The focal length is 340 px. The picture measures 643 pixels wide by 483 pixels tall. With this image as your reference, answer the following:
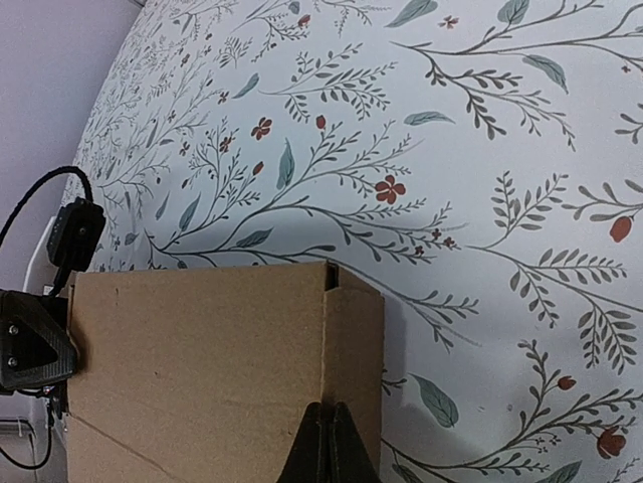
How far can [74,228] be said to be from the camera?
0.20 m

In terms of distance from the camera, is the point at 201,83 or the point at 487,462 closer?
the point at 487,462

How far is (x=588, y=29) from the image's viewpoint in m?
0.11

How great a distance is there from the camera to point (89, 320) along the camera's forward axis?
16.0cm

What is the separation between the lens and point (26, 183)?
0.50 metres

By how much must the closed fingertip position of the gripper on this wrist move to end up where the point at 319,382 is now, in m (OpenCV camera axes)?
(-0.002, -0.010, 0.004)

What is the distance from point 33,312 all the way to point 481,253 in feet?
0.80

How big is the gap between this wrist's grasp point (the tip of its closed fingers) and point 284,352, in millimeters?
24

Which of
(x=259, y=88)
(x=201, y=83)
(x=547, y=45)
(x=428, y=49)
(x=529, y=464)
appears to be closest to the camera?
(x=529, y=464)

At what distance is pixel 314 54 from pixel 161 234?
181mm

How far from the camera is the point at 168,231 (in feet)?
0.83

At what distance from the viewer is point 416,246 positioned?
14.1cm

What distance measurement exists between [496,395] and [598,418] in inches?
1.68

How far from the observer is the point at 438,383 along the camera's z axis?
0.12 metres

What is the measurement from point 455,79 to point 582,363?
0.445 ft

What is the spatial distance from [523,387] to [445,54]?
157mm

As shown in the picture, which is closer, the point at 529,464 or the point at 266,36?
the point at 529,464

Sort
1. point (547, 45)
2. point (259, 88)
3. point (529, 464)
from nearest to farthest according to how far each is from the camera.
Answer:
point (529, 464) < point (547, 45) < point (259, 88)

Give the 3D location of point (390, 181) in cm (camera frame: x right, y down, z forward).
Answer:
(3.1, -2.7, 15.4)

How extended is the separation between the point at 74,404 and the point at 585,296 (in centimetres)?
26.4

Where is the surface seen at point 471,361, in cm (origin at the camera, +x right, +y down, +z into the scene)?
(5.7, 4.7, 11.8)

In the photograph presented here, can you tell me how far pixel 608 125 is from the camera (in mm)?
101

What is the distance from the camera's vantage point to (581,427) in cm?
8.7

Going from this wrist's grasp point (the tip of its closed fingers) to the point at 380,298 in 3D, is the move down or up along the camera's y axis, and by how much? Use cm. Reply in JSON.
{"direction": "up", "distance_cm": 2.9}

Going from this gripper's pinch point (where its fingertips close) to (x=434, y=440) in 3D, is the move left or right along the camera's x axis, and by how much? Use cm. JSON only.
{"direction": "right", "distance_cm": 4.4}

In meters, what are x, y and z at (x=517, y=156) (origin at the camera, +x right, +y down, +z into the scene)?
(0.081, -0.034, 0.123)

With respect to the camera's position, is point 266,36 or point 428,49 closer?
point 428,49
